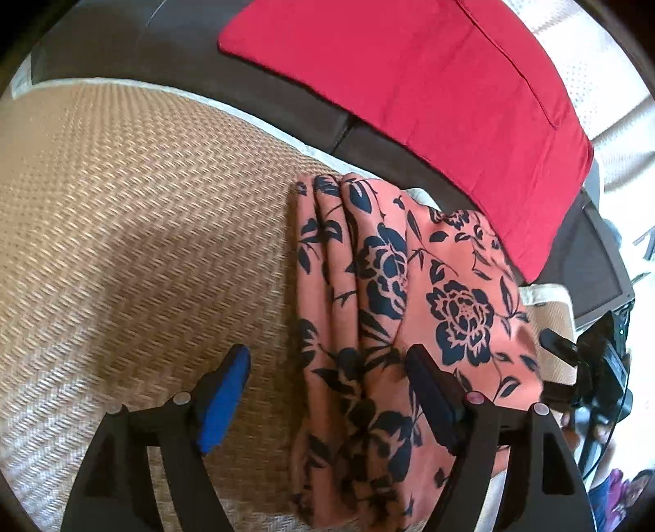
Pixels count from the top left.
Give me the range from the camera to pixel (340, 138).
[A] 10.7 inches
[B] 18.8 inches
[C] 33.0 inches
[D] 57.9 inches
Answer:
A
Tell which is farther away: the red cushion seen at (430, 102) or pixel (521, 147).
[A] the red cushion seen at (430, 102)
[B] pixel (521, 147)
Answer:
B
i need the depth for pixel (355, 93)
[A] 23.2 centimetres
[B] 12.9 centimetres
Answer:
A
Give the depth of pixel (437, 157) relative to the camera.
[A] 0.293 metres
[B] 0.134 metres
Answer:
A
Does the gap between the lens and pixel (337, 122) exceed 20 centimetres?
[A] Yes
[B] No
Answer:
A
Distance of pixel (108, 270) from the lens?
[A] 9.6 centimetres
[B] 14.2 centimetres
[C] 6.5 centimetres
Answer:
A
